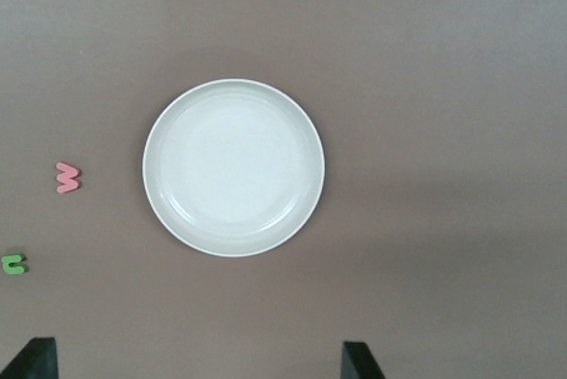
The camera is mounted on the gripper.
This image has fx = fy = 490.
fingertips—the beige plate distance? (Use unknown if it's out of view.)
39.3 cm.

